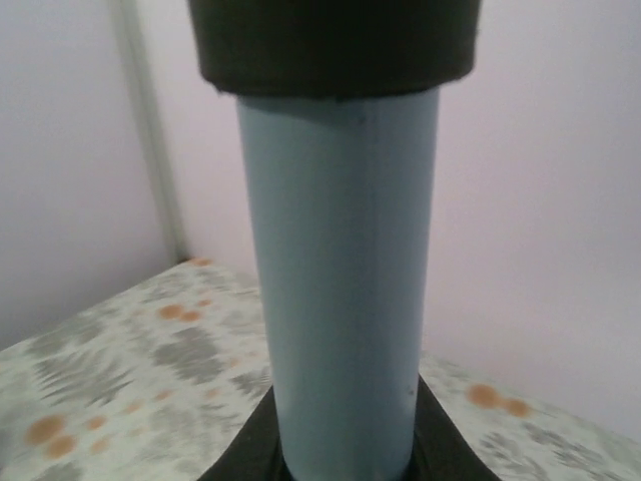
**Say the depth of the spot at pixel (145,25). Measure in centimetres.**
Roughly 71.0 centimetres.

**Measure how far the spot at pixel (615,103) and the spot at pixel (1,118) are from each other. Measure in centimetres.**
About 75.3 centimetres, straight-line.

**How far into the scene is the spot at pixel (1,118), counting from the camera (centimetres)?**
62.7 centimetres or so.

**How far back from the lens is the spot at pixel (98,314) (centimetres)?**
72.2 centimetres, roughly.

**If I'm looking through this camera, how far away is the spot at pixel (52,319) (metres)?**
Close to 0.751 metres.

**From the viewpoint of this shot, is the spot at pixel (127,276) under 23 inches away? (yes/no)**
No

